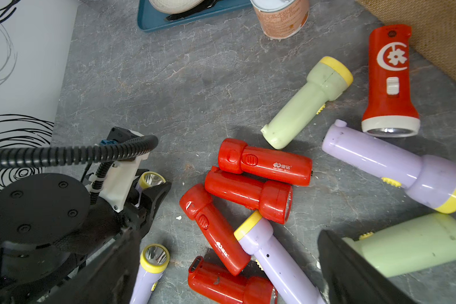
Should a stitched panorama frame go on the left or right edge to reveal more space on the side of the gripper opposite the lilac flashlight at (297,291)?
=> left
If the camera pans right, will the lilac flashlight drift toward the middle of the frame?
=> yes
